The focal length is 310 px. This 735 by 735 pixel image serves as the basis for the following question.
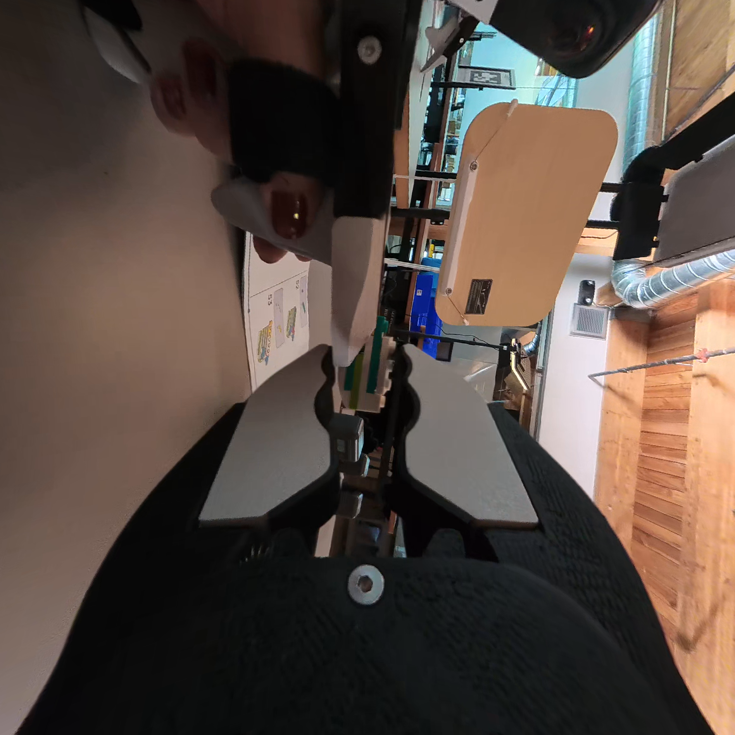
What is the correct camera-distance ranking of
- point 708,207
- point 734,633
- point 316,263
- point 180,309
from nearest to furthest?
1. point 180,309
2. point 316,263
3. point 708,207
4. point 734,633

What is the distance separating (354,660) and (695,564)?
3.577 meters

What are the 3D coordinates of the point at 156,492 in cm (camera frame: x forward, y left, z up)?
(6.9, 4.6, -2.7)

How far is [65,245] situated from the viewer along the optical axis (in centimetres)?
11.4

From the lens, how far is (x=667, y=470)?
3.045 m

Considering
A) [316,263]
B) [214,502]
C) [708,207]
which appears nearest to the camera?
[214,502]

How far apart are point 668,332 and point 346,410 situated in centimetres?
424.9

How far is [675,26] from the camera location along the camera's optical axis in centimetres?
387.5

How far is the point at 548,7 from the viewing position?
0.360 ft

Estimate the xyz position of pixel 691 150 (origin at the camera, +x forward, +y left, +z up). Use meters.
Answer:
(0.626, -0.651, 0.437)

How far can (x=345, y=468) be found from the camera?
26.02 inches

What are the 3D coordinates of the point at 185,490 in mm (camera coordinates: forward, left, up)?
(69, 40, -27)

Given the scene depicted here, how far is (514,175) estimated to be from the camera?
48.5cm

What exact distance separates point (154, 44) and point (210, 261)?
0.329 feet

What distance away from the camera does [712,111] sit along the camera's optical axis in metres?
0.548

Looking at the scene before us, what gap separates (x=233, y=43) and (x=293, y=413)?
0.108 meters

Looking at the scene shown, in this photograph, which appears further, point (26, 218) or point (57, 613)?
point (57, 613)

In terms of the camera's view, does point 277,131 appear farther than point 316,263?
No

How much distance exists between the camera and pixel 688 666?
7.330 feet

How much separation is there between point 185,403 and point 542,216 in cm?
59.1

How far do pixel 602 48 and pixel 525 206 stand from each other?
459 mm

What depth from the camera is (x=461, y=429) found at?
0.085 meters

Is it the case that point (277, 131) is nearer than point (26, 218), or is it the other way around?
point (277, 131)
